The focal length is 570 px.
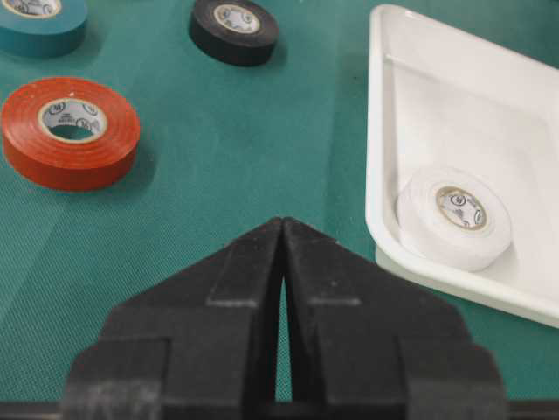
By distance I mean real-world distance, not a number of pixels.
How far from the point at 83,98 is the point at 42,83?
0.024 m

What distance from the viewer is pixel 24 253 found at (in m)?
0.275

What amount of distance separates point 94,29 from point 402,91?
0.838 ft

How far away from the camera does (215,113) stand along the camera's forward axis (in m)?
0.389

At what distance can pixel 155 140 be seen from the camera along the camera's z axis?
0.353 meters

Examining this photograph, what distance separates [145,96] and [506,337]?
0.906 ft

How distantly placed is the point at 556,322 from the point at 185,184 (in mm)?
240

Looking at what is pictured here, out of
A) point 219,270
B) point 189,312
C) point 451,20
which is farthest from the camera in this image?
point 451,20

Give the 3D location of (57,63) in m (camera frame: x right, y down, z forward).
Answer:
(-0.141, -0.100, 0.367)

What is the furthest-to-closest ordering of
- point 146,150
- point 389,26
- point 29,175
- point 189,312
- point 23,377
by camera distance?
point 389,26, point 146,150, point 29,175, point 23,377, point 189,312

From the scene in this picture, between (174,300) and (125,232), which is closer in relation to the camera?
(174,300)

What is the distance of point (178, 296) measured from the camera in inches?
3.63

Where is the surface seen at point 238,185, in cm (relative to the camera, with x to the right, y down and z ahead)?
(-2.4, -2.0, 35.3)

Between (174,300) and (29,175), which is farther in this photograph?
(29,175)

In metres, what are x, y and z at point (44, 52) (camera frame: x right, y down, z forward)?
(-0.147, -0.106, 0.361)

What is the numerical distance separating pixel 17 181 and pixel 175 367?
263 millimetres

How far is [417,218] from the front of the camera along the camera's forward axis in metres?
0.370

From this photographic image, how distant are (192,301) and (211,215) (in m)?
0.242

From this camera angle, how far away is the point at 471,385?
6.8 centimetres

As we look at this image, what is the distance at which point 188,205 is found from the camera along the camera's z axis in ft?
1.080

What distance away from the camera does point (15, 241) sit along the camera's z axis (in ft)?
0.910

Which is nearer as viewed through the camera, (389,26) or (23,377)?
(23,377)

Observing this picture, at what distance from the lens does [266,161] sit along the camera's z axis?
0.376m
